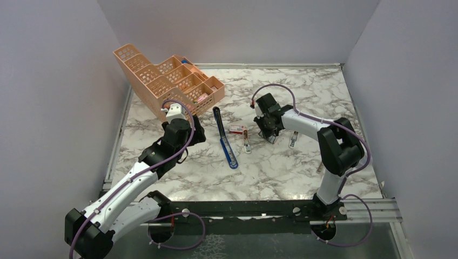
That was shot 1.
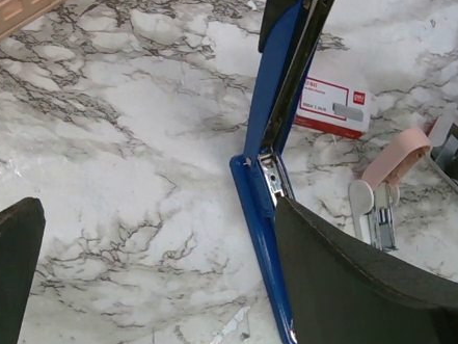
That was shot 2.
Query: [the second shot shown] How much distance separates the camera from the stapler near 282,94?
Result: 27.0 centimeters
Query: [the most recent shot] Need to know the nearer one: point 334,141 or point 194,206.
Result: point 194,206
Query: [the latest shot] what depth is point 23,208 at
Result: 12.7 centimeters
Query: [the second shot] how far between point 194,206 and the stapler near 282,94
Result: 10.3 centimeters
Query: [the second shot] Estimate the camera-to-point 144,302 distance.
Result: 29.9 centimeters
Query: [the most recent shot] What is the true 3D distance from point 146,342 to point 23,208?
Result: 19.8 centimeters
